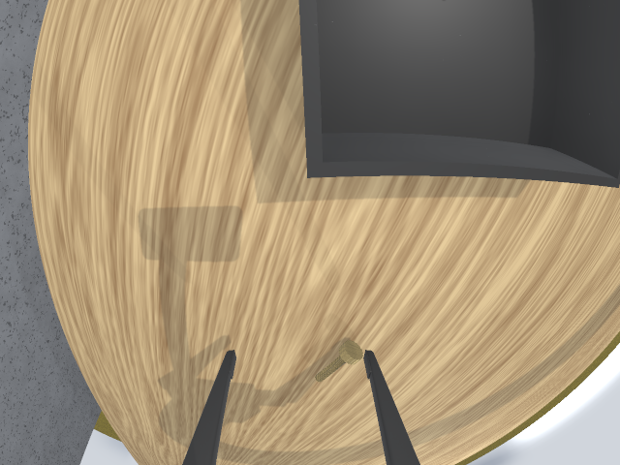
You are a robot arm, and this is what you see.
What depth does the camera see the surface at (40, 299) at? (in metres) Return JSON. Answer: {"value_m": 0.434}
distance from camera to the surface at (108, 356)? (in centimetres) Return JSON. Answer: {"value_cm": 17.7}
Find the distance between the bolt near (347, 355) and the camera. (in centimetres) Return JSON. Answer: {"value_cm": 14.8}
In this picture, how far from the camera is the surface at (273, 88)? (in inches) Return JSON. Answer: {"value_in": 3.7}
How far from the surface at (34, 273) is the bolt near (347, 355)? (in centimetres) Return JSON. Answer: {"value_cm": 68.2}
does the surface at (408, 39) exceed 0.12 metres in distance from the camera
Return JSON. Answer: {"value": false}
